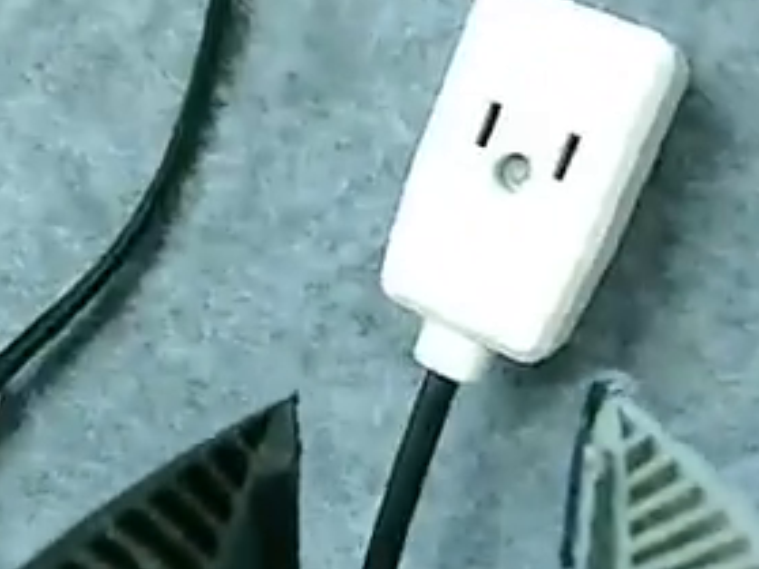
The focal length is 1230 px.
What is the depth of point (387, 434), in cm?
21.2
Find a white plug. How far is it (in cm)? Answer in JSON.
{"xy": [559, 99], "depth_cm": 17.2}
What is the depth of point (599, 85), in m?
0.169
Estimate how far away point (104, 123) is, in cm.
22.1
